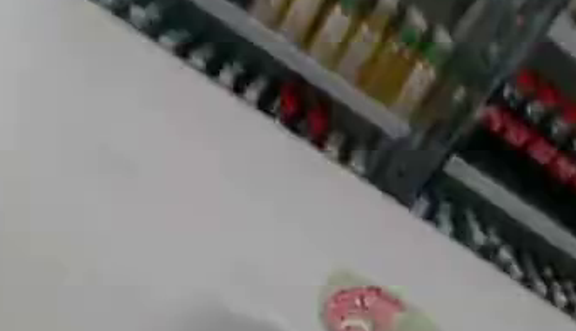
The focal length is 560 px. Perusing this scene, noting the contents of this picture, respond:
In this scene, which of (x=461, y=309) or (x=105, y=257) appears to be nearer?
(x=105, y=257)

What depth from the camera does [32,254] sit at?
0.25 metres

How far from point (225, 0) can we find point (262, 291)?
0.99 meters

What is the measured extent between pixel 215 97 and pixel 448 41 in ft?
2.78

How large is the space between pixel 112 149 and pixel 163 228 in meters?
0.07

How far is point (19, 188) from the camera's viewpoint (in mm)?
280

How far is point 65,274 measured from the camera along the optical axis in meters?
0.25

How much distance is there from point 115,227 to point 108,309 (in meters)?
0.06

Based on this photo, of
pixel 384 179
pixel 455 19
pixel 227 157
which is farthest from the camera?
pixel 455 19

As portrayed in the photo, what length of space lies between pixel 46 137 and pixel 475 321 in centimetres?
34.4

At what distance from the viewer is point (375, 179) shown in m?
1.30

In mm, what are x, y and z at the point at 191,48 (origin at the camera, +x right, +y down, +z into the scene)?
(-225, -274, 1380)

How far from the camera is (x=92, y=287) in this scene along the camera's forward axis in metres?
0.25

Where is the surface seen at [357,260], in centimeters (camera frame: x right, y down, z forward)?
(5.3, 7.2, 41.3)

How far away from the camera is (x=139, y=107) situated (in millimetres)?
422

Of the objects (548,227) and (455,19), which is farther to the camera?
(455,19)

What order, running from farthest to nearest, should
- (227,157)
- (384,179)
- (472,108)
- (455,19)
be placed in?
(455,19), (384,179), (472,108), (227,157)

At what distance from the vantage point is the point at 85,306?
240 mm

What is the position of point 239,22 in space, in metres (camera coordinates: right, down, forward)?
(-0.100, -0.298, 1.227)

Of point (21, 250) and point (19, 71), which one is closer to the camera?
point (21, 250)

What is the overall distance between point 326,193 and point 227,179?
0.372ft

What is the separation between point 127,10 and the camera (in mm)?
1287

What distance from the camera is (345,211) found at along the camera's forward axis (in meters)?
0.48
